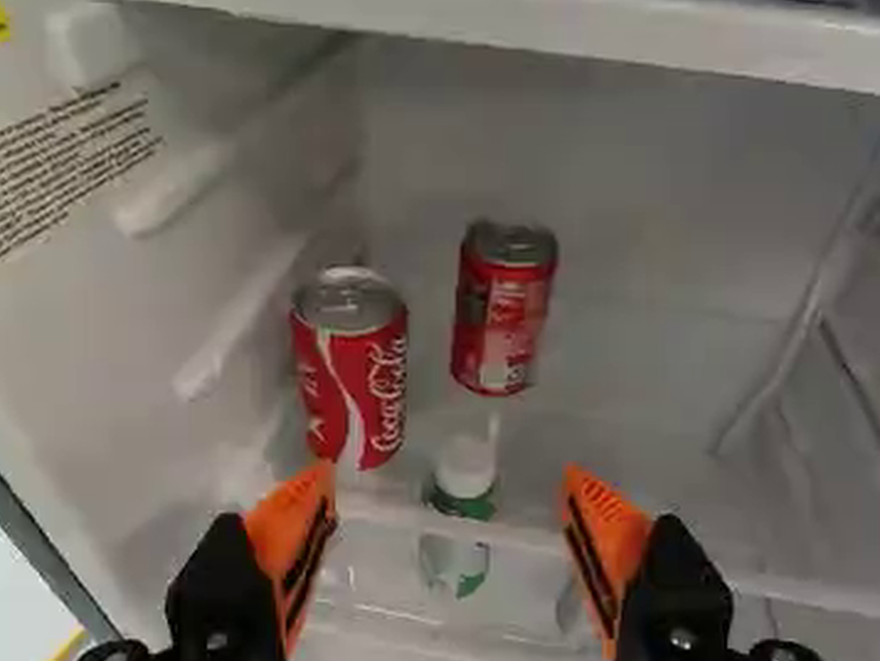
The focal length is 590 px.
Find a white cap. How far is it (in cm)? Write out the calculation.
Location: (464, 462)
Edge pixels: (464, 435), (464, 499)
Span in pixels = 499 - 435 = 64 px
True span ≈ 4.2 cm
Depth = focal length × true span / span in pixels = 590 × 4.2 / 64 = 38.7 cm
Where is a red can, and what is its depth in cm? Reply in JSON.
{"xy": [351, 314], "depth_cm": 28.6}
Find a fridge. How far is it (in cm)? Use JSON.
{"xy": [65, 60], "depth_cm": 17.3}
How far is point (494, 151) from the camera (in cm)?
44.8
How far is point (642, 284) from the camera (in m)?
0.50
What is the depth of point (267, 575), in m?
0.14
